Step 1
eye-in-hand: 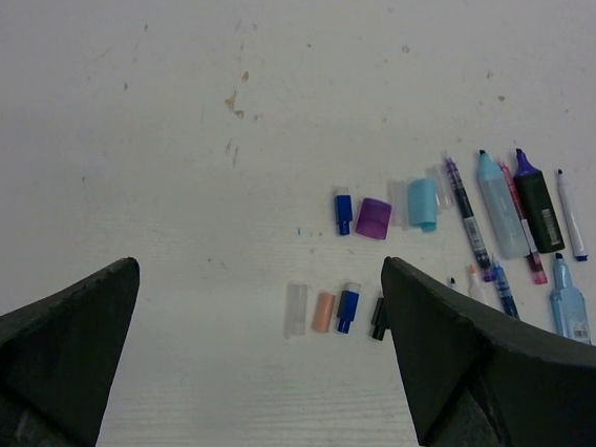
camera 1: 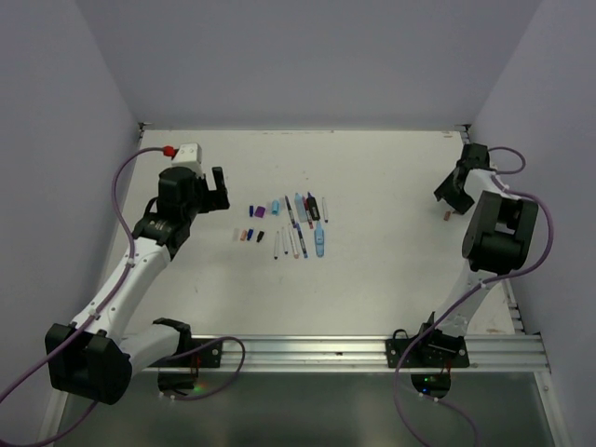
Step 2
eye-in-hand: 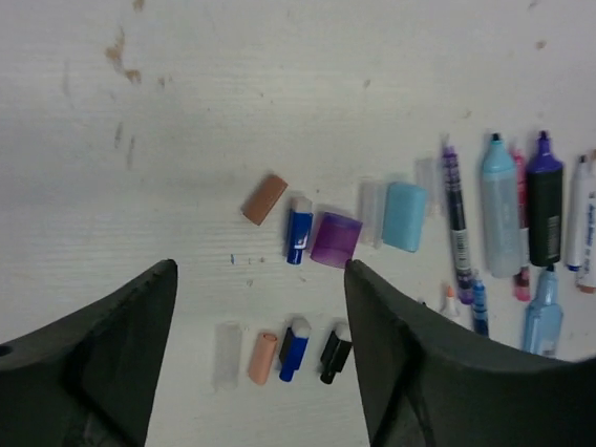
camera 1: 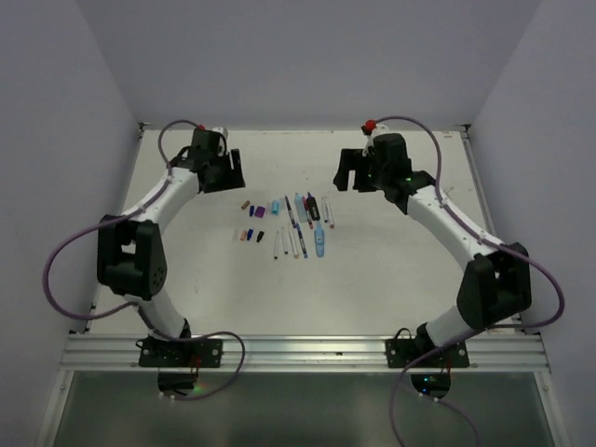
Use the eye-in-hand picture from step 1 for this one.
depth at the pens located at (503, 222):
0.36 m
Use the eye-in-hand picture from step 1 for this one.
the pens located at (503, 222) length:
0.10 m
